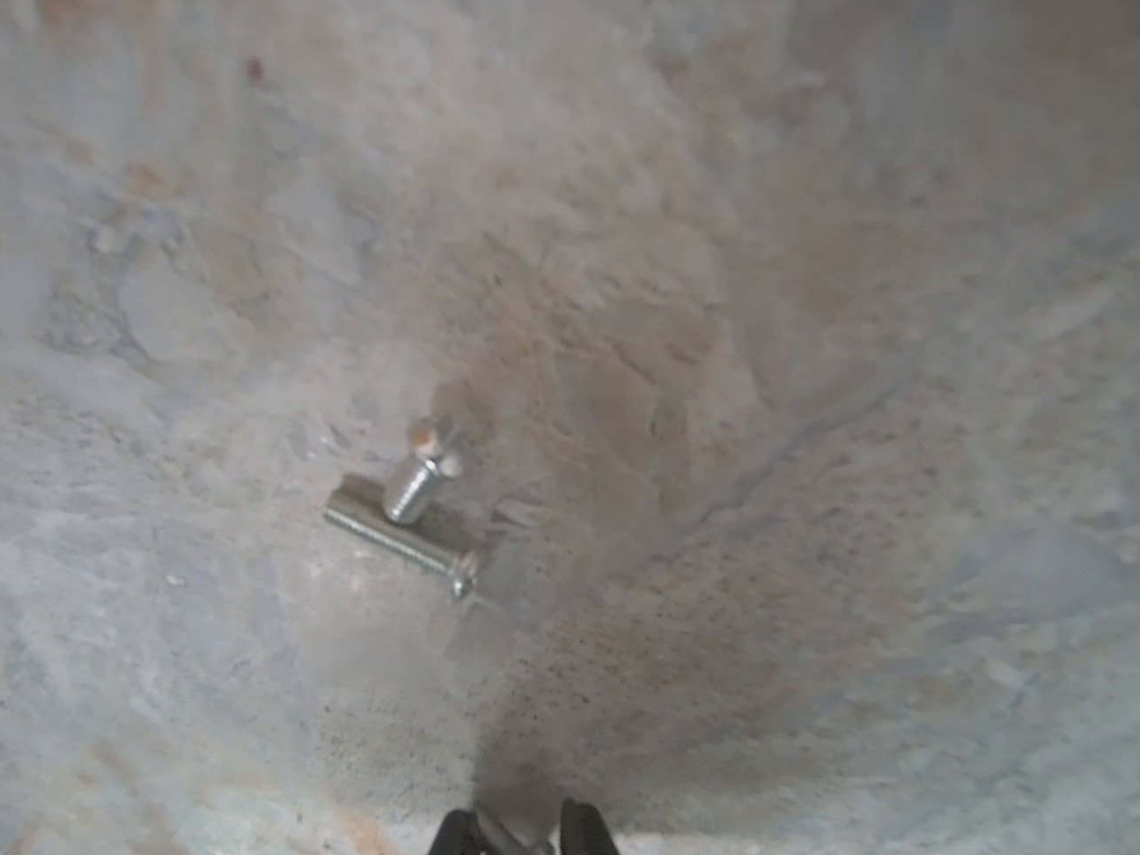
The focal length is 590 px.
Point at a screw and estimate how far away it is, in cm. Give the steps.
Location: (348, 509)
Edge pixels: (325, 505), (474, 580)
Size in pixels = √((474 - 325)² + (580 - 505)²) = 167 px
Physical size ≈ 2.2 cm
Depth = focal length · physical size / size in pixels = 590 · 2.2 / 167 = 7.8 cm
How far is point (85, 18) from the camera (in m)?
0.066
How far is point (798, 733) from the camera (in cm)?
9.2
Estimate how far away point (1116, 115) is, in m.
0.062
